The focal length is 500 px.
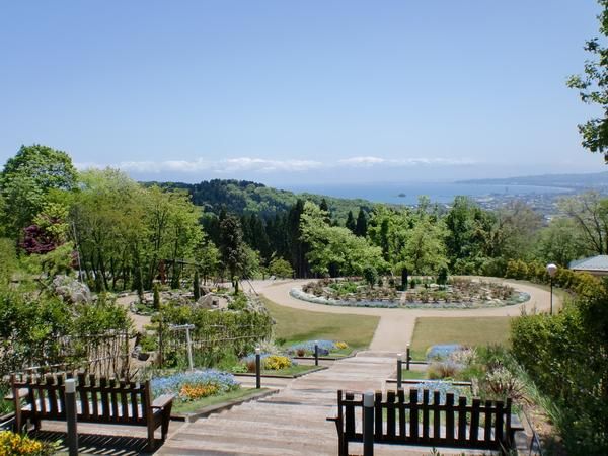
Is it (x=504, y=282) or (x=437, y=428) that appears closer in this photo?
(x=437, y=428)

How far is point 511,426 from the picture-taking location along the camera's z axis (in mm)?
5758

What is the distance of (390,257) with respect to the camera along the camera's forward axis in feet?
140

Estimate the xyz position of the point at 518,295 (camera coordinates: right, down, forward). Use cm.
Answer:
(1381, 434, 3219)

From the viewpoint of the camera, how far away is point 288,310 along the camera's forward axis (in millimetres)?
28906

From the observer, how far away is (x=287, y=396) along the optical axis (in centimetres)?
978

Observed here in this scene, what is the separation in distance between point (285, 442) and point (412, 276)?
36940 mm

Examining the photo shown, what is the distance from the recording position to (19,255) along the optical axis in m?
31.9

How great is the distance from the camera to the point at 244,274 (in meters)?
37.7

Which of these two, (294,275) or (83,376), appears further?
(294,275)

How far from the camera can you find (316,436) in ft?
21.8

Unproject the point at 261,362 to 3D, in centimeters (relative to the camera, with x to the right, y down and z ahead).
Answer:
(-117, 374, 1393)

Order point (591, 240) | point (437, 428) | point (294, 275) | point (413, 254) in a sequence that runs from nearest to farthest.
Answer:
point (437, 428) → point (413, 254) → point (591, 240) → point (294, 275)

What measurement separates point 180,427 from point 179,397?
197cm

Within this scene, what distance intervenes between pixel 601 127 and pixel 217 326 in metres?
11.7

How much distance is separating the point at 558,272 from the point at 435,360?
2620 centimetres

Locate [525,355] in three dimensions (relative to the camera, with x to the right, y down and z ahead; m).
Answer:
(4.60, 2.64, 10.38)

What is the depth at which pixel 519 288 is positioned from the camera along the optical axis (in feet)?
118

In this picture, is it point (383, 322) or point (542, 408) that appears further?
point (383, 322)

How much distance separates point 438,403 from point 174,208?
34.3m

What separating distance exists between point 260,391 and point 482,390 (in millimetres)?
4388

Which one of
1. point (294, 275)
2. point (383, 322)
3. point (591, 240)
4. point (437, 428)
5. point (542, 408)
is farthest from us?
point (294, 275)

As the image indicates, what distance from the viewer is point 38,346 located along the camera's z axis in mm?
11531
